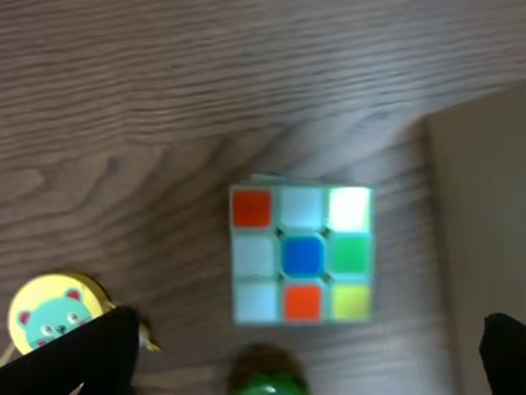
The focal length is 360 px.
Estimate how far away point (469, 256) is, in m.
0.173
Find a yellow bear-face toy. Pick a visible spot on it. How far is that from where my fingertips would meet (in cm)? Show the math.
Where the fingertips would meet: pixel (309, 324), depth ≈ 9.5 cm
Yellow bear-face toy: pixel (52, 311), depth ≈ 18.5 cm
Ahead = object depth − fingertip depth = 18.5 − 9.5 = 9.0 cm
Right of the fingertips ≈ -13.7 cm
Down from the fingertips ≈ 2.5 cm
Straight-line distance = √(ahead² + right² + down²) = √(9.0² + (-13.7)² + 2.5²) = 16.6 cm
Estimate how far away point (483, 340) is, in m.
0.096
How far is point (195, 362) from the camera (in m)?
0.202
